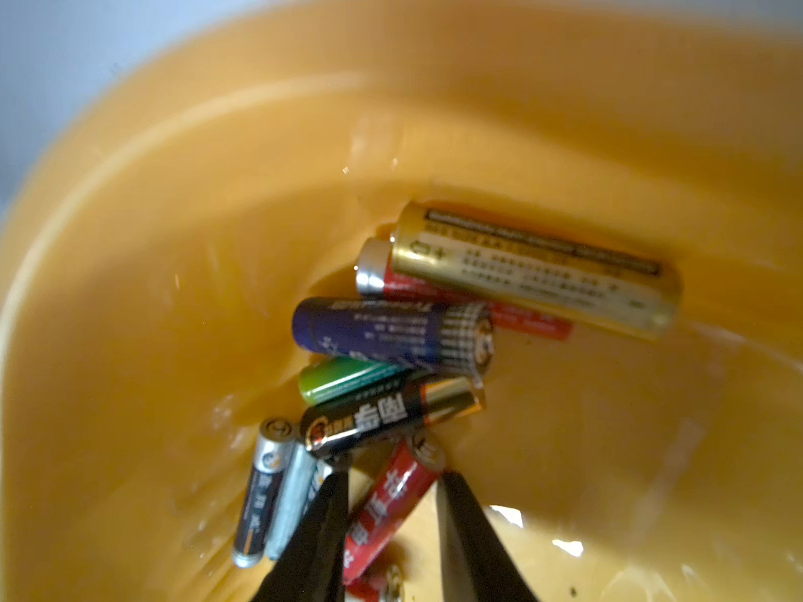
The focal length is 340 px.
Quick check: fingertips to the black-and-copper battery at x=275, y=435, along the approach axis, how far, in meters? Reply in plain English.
The fingertips would come level with the black-and-copper battery at x=275, y=435 after a forward move of 0.008 meters.

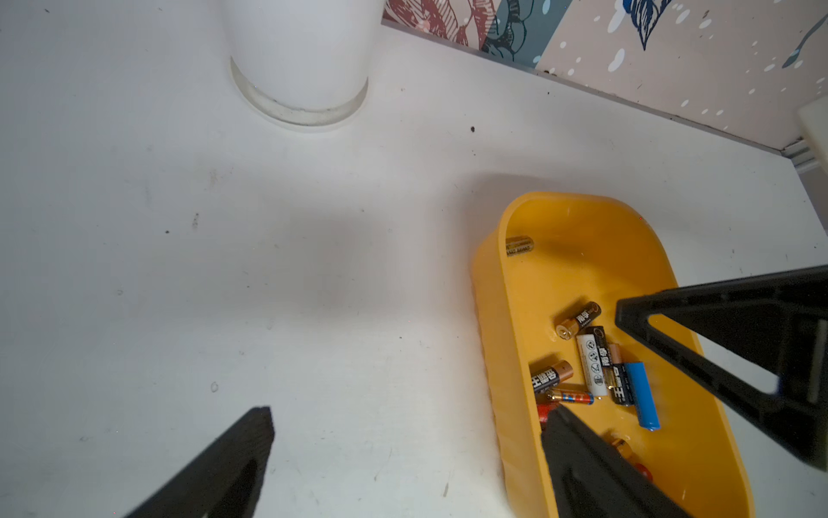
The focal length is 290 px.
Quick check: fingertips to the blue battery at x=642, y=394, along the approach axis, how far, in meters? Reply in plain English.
The fingertips would come level with the blue battery at x=642, y=394 after a forward move of 0.108 meters.

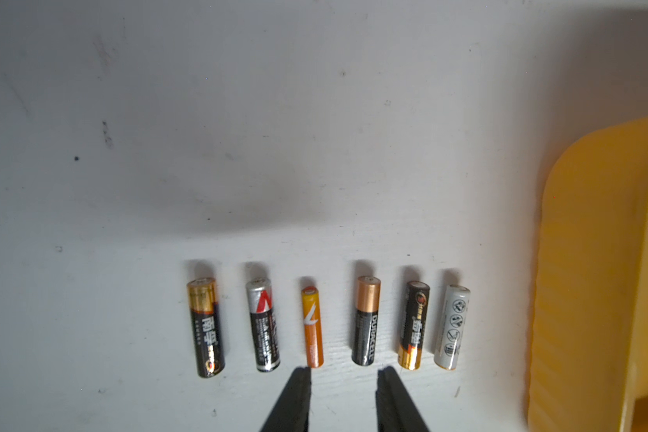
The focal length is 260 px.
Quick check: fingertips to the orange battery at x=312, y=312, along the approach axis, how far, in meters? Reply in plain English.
The fingertips would come level with the orange battery at x=312, y=312 after a forward move of 0.051 meters.

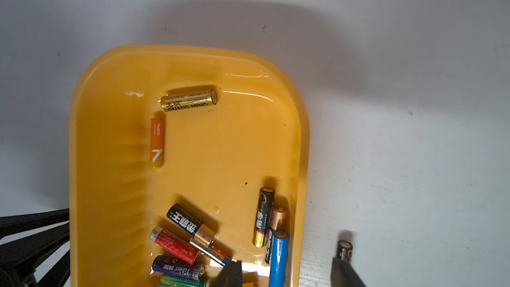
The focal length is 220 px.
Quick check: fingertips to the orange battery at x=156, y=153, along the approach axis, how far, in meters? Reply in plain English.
The fingertips would come level with the orange battery at x=156, y=153 after a forward move of 0.115 meters.

